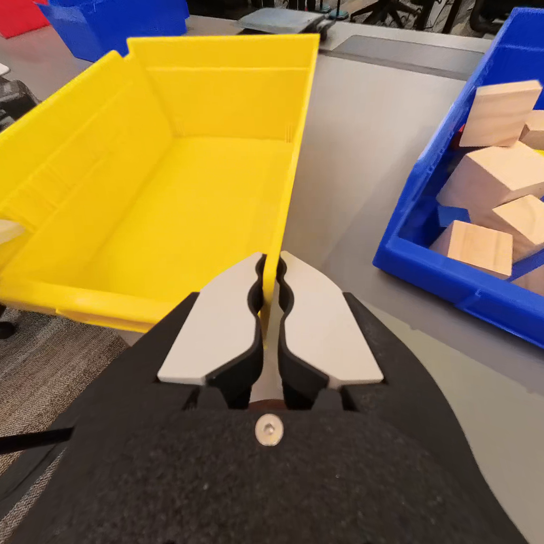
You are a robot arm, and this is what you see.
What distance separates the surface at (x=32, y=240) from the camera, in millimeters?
About 181 mm.
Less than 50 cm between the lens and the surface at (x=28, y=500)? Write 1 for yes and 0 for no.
0
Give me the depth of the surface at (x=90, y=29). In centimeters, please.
About 50.8 cm.
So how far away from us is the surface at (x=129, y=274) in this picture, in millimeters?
About 222 mm.
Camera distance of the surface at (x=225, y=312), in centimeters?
About 8.4 cm.
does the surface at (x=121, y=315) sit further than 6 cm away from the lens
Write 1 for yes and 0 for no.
1
